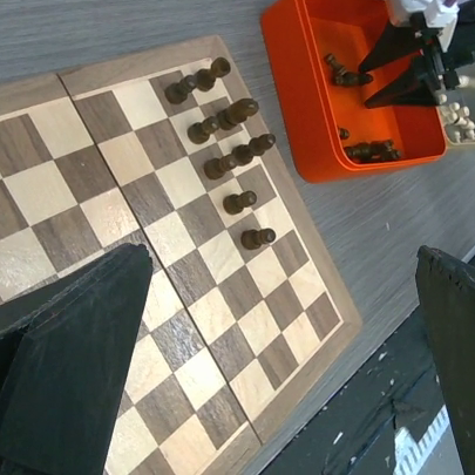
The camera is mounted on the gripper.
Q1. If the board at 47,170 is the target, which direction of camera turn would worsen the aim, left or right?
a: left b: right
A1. b

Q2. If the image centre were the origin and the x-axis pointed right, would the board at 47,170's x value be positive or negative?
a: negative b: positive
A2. a

